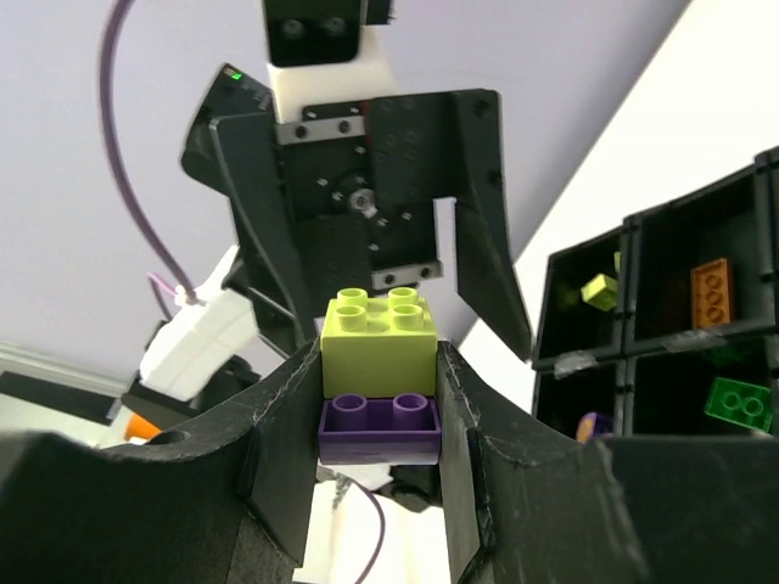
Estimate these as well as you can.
To grasp the lime brick at pixel (377, 341), the gripper must open about 0.032m.
